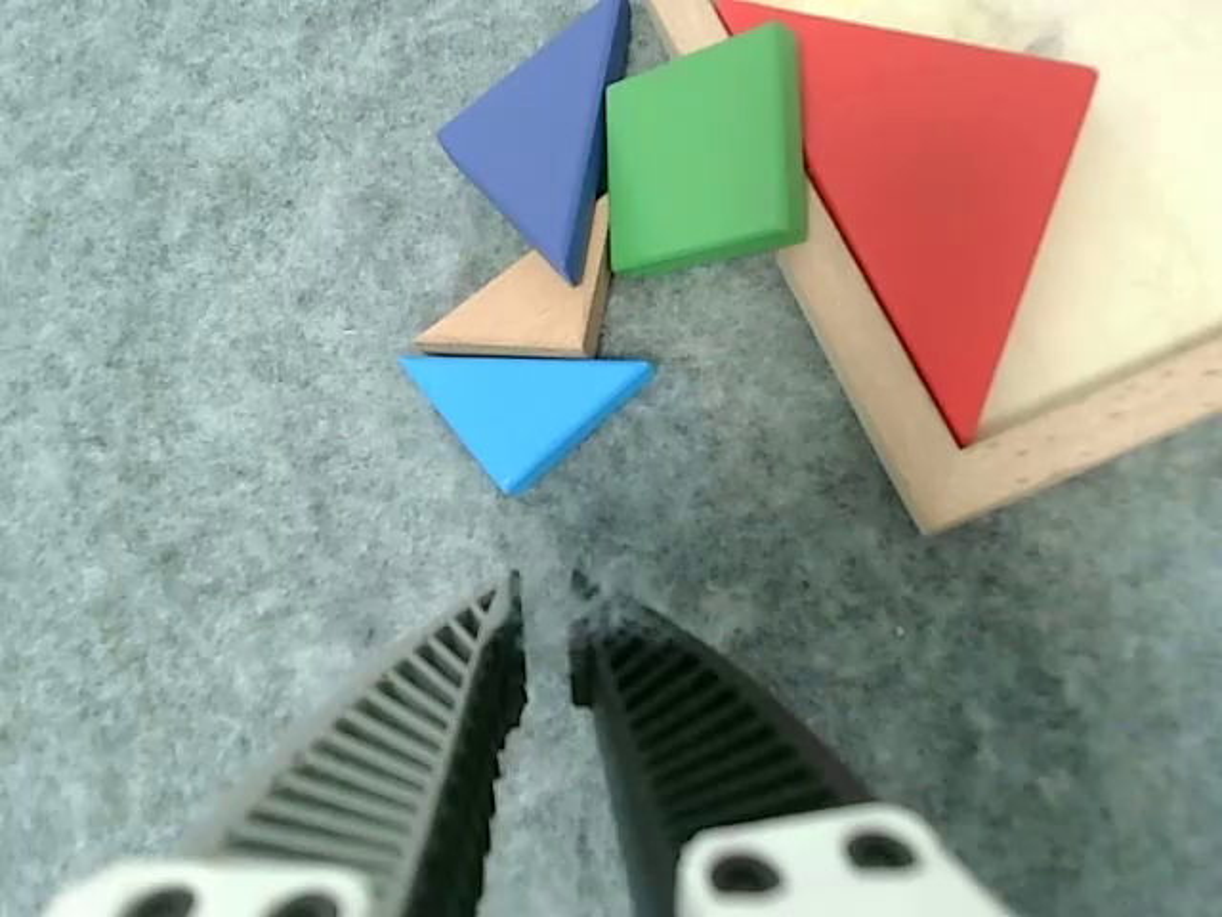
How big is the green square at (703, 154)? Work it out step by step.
Real span ≈ 3.7 cm
Edge pixels: (698, 52), (710, 260)
Span in pixels = sqrt((710 - 698)^2 + (260 - 52)^2) = 208 px
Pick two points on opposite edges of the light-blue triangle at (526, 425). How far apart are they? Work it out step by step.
Real span ≈ 2.3 cm
Edge pixels: (526, 360), (526, 486)
Span in pixels = 486 - 360 = 126 px
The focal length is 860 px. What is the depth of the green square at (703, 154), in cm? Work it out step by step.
Distance from the camera = focal length * real span / span in pixels = 860 * 3.7 / 208 = 15.3 cm
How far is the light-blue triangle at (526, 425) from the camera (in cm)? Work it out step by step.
Distance from the camera = focal length * real span / span in pixels = 860 * 2.3 / 126 = 15.7 cm
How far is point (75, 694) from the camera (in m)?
0.177
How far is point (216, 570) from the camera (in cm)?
17.5
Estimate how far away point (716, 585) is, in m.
0.150
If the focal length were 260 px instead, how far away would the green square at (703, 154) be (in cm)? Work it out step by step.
Distance from the camera = focal length * real span / span in pixels = 260 * 3.7 / 208 = 4.6 cm
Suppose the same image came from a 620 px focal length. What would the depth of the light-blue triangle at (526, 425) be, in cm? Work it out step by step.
Distance from the camera = focal length * real span / span in pixels = 620 * 2.3 / 126 = 11.3 cm
